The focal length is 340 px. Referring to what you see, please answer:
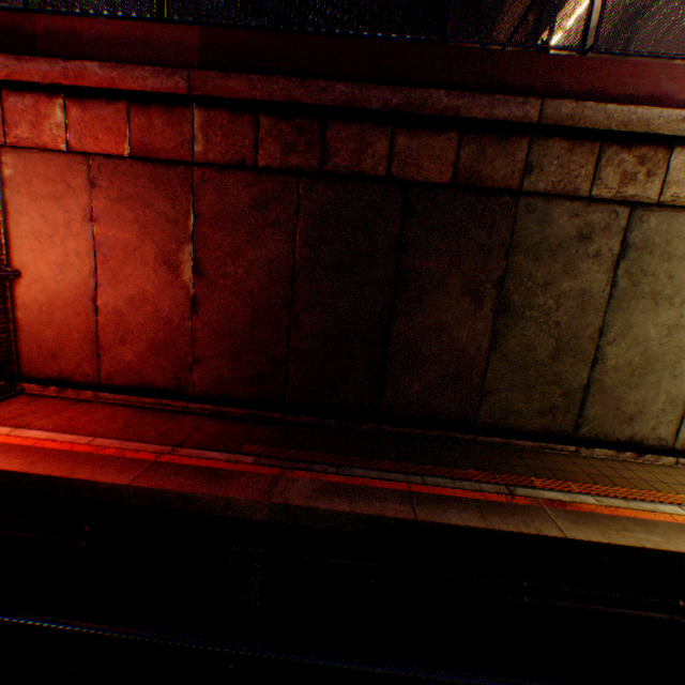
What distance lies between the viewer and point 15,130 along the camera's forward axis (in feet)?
21.1

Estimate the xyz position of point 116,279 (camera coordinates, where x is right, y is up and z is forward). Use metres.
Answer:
(-4.60, 1.27, 6.96)

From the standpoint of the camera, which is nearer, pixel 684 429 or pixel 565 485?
pixel 565 485

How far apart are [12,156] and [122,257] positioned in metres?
2.69

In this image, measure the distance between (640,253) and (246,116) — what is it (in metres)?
7.62

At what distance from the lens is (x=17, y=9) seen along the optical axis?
625 centimetres

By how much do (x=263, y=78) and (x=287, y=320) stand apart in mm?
4226

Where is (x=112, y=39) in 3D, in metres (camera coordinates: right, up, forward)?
(-4.17, 5.52, 6.23)

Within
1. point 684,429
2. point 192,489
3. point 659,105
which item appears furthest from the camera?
point 684,429

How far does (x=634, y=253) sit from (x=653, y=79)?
2914mm

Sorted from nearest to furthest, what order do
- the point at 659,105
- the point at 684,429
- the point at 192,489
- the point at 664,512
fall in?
1. the point at 192,489
2. the point at 664,512
3. the point at 659,105
4. the point at 684,429

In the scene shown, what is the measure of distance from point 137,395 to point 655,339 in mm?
10522

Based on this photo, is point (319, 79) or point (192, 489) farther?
point (319, 79)

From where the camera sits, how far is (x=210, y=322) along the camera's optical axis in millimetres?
7008

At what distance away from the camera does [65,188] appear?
664 centimetres

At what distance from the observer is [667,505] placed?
5.49 m

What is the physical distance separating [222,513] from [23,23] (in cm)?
933

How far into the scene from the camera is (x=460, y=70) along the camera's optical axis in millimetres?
6031

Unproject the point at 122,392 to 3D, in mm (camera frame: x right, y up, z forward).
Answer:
(-4754, -1076, 7402)

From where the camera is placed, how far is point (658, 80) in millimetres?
5906

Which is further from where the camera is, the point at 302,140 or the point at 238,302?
the point at 238,302

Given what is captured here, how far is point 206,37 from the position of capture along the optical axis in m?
6.14

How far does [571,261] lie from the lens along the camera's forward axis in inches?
253
